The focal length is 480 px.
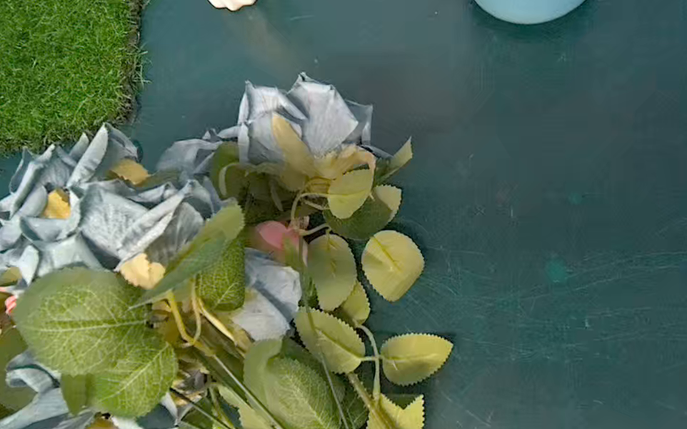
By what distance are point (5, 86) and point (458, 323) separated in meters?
0.431

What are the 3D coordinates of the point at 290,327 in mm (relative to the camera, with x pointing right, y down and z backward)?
(-29, 61, -285)

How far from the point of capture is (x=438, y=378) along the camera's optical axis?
0.931 feet

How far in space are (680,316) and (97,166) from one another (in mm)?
332

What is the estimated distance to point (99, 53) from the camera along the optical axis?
436 mm

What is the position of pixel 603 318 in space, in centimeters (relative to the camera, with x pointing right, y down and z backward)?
(15.4, 5.7, -26.5)

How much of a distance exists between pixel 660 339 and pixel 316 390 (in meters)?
0.196

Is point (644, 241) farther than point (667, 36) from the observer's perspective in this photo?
No

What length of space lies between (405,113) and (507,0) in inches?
3.81

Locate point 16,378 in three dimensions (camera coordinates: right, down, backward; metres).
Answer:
(-0.155, 0.074, -0.253)

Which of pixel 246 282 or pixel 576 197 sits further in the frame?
pixel 576 197

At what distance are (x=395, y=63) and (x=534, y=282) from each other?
180 mm

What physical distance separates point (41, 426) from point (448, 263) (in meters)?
0.233

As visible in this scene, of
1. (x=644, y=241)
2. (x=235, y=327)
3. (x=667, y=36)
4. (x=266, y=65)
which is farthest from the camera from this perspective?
(x=266, y=65)

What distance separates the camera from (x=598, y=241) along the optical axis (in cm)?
27.8

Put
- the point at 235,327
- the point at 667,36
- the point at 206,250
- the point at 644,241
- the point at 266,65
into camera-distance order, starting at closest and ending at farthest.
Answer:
the point at 206,250 → the point at 235,327 → the point at 644,241 → the point at 667,36 → the point at 266,65

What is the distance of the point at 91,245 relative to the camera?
0.205 metres

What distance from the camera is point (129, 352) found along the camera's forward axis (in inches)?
8.14

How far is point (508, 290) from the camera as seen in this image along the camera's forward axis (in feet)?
0.940

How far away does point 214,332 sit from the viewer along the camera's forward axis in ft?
0.771

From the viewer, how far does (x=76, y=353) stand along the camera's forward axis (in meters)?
0.199

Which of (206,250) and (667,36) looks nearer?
(206,250)

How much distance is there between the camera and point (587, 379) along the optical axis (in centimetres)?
25.9
